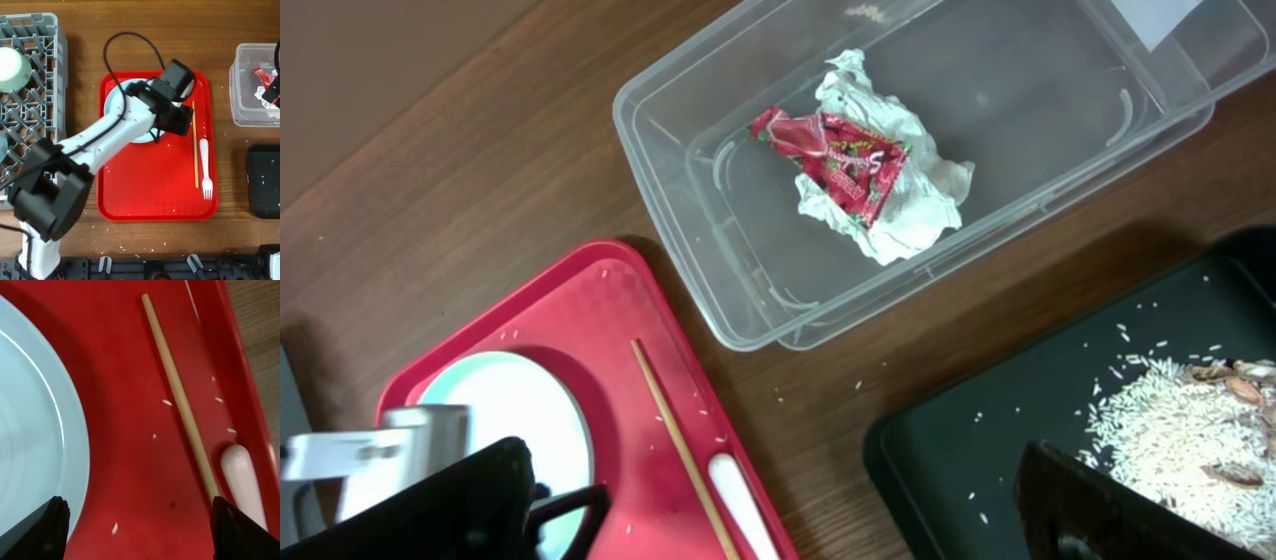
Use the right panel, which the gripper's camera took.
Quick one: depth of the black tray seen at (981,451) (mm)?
327 millimeters from the camera.

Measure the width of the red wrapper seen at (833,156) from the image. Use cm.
Maybe 4.4 centimeters.

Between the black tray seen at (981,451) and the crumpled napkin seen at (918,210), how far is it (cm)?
I'd say 16.2 centimeters.

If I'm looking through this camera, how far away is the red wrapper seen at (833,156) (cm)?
Its depth is about 33.8 centimeters.

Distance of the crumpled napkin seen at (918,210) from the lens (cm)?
Close to 31.6 centimeters.

